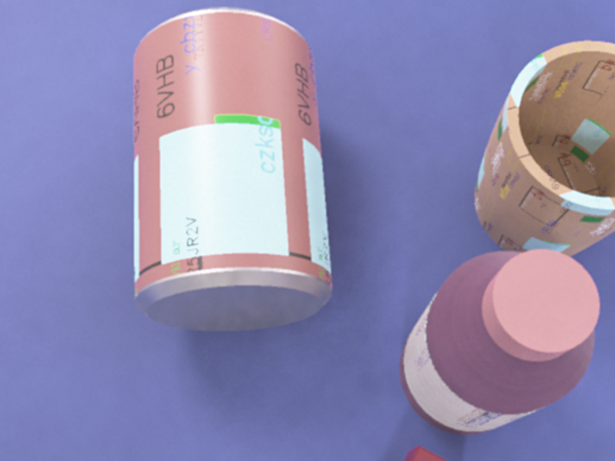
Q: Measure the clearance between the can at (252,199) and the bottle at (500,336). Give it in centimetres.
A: 3
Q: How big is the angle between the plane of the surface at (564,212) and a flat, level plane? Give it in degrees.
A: 89
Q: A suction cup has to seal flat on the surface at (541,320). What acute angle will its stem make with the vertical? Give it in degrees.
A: 0
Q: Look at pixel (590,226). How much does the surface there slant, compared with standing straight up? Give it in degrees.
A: 2
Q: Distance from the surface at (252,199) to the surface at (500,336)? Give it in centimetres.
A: 10
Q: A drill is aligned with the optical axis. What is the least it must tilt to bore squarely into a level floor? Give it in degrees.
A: 21
